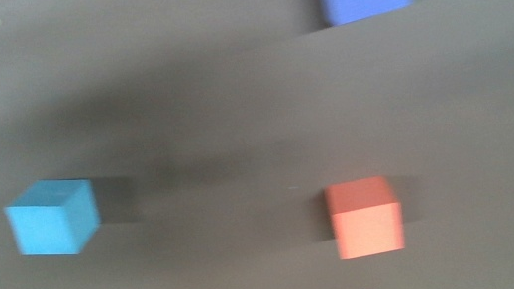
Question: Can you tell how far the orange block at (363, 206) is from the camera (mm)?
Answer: 388 millimetres

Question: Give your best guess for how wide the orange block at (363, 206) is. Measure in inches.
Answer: 3 inches

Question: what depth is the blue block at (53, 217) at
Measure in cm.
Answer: 39 centimetres

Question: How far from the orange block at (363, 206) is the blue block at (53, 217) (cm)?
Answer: 31 centimetres

